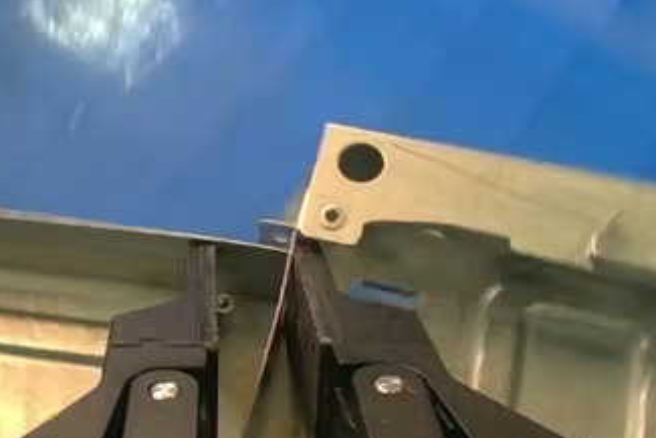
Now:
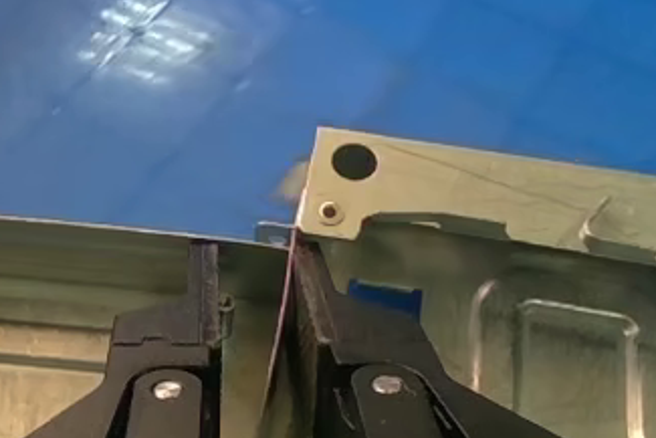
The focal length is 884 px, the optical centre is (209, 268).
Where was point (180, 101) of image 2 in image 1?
[187, 113]
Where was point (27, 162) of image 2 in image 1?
[34, 171]
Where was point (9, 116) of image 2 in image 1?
[17, 123]
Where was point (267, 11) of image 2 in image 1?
[269, 37]
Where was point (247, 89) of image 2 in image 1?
[247, 114]
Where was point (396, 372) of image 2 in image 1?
on the gripper
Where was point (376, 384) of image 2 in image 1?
on the gripper
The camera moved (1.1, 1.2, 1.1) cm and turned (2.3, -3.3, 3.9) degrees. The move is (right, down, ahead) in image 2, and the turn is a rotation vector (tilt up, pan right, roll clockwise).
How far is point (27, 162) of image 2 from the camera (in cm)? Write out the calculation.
Match in image 1: (34, 171)
Lens distortion: small
Corrected for the turn = (34, 171) rotated by (-2.3, 3.3, -3.9) degrees = (82, 218)
Parallax in y = 218 - 162 = 56 px
Pixels from centre = 218 - 268 = -50 px
Depth = (focal length × move down - pixels from centre × move ahead) / parallax = (884 × 1.2 - (-50) × 1.1) / 56 = (1060.8 - (-55)) / 56 = 1115.8 / 56 = 19.9 cm
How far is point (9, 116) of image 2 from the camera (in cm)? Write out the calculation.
Match in image 1: (17, 123)
Lens distortion: small
Corrected for the turn = (17, 123) rotated by (-2.3, 3.3, -3.9) degrees = (63, 172)
Parallax in y = 172 - 116 = 56 px
Pixels from centre = 172 - 268 = -96 px
Depth = (focal length × move down - pixels from centre × move ahead) / parallax = (884 × 1.2 - (-96) × 1.1) / 56 = (1060.8 - (-105.6)) / 56 = 1166.4 / 56 = 20.8 cm
